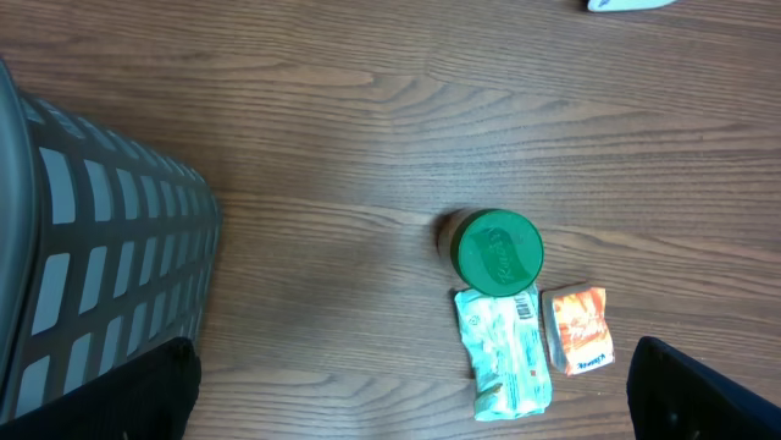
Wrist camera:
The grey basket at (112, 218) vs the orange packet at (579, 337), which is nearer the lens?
The grey basket is closer.
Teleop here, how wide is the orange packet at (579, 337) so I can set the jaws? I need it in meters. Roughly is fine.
Something like 0.05m.
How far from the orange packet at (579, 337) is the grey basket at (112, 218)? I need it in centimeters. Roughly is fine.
Around 36cm, point to point.
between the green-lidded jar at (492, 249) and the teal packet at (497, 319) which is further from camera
The teal packet is the more distant one.
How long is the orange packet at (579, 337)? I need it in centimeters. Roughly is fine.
Approximately 8cm.
